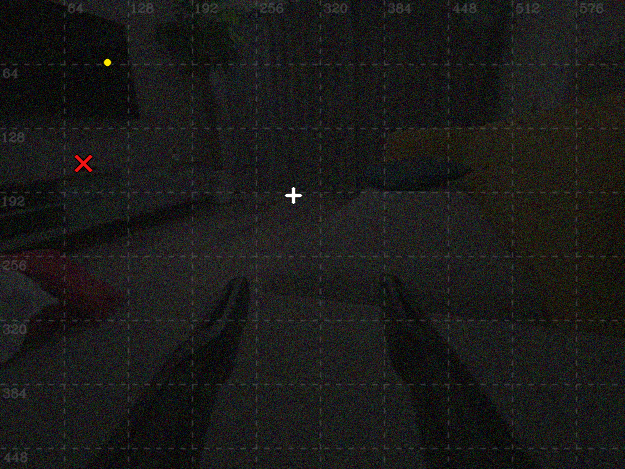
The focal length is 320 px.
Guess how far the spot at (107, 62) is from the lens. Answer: ~2.50 m.
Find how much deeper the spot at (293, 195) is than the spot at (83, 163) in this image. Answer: ~1.58 m.
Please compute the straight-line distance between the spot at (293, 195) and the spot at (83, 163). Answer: ~2.19 m.
